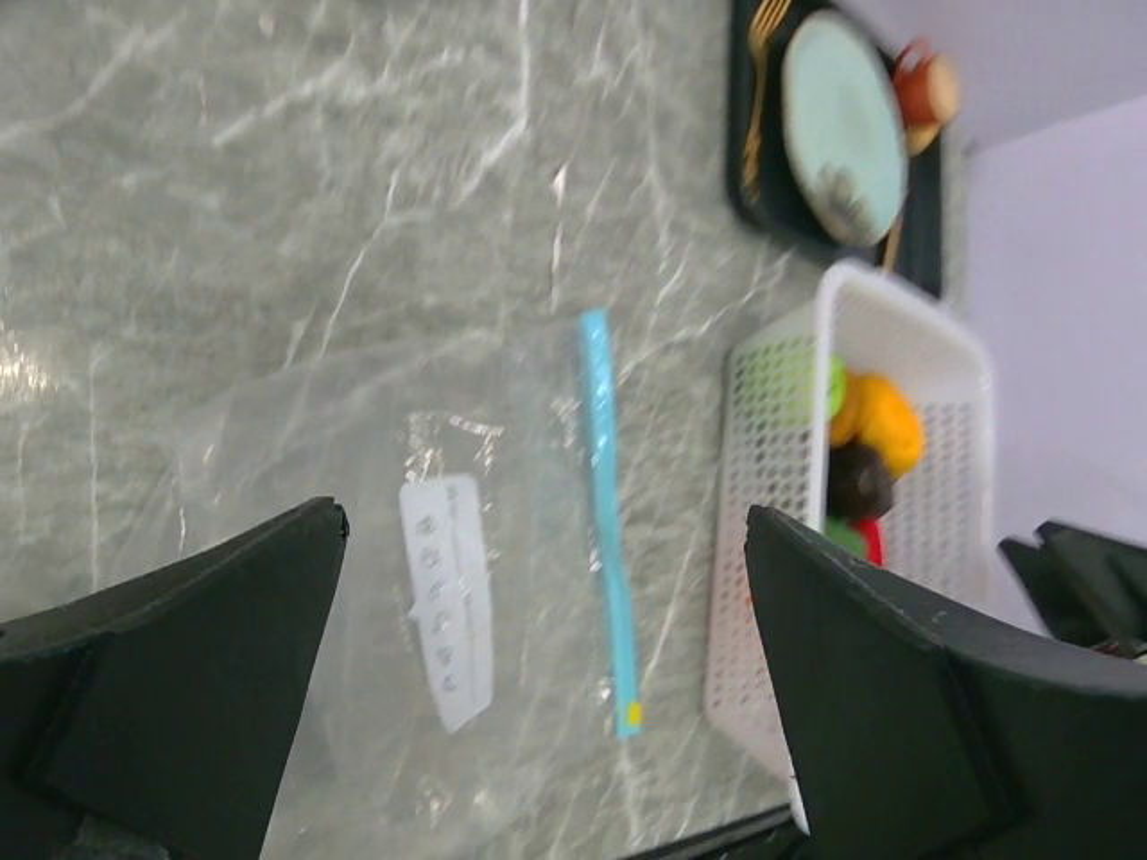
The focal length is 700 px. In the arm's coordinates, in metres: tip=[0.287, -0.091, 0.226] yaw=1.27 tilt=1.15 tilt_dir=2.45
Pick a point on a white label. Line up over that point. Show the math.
White label: pixel (439, 509)
Going straight down, the gripper lands at: (253, 516)
Offset right in the image ≈ 0.080 m
Offset up in the image ≈ 0.004 m
Image right, in the arm's axes = (cos(yaw), sin(yaw)) = (cos(1.27), sin(1.27)) = (0.296, 0.955)
Image up, in the arm's axes = (-sin(yaw), cos(yaw)) = (-0.955, 0.296)
Move = offset right * image right + offset up * image up = 0.080 * (0.296, 0.955) + 0.004 * (-0.955, 0.296) = (0.020, 0.078) m
Goal = tip + move = (0.287, -0.091) + (0.020, 0.078) = (0.307, -0.013) m
Length of the move = sqrt(0.020^2 + 0.078^2) = 0.081 m
Lined up before the move (within 0.02 m)? 0.081 >= 0.02, so no
